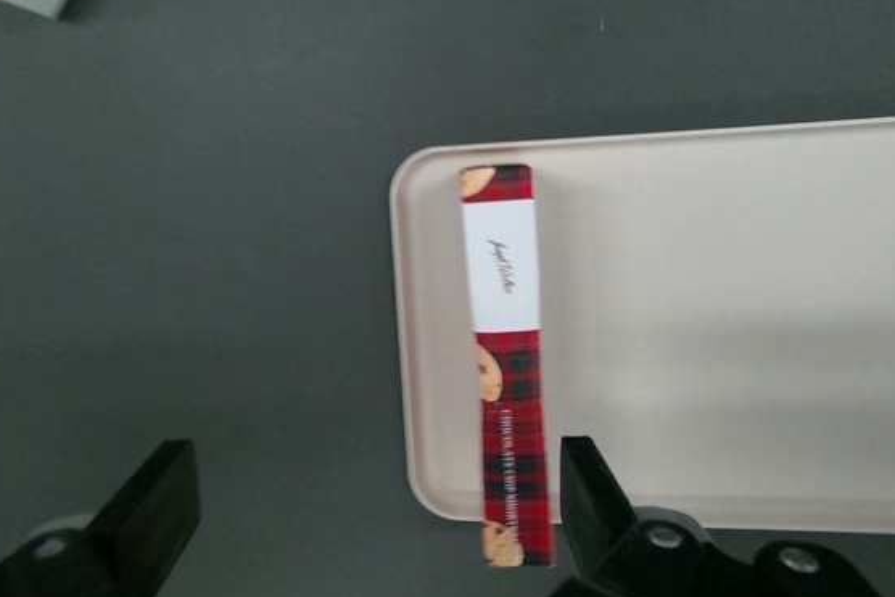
Along the approach direction, how far is the tray at (736,327) past the fingertips?

22.8 cm

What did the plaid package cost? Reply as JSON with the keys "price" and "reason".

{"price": null, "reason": "The photo can't show what the package cost."}

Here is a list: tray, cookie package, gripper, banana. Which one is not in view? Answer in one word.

Banana

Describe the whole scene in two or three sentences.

A long, narrow red plaid package with pictures of cookies on it lies across the left end of a pale rectangular tray, with one end sticking out over the tray's edge. The tray sits on a dark grey surface. Two black gripper fingers show at the bottom of the photo.

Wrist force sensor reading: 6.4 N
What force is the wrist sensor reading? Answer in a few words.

6.4 N

